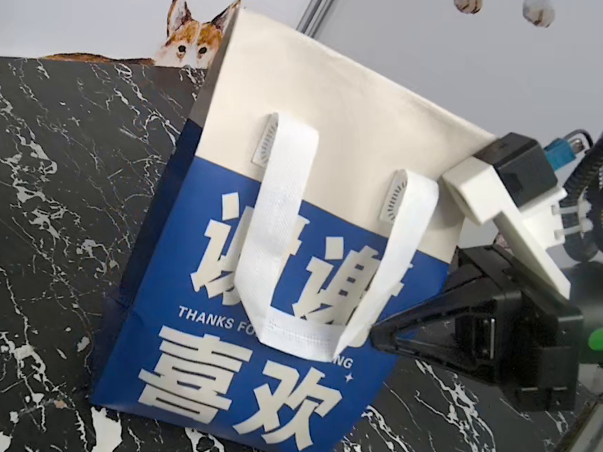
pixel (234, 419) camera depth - 0.326m
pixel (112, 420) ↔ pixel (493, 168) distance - 0.289m
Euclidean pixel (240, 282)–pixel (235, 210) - 0.041m
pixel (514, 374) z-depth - 0.324m
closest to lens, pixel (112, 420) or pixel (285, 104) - pixel (285, 104)
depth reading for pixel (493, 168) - 0.289m
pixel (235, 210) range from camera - 0.260m
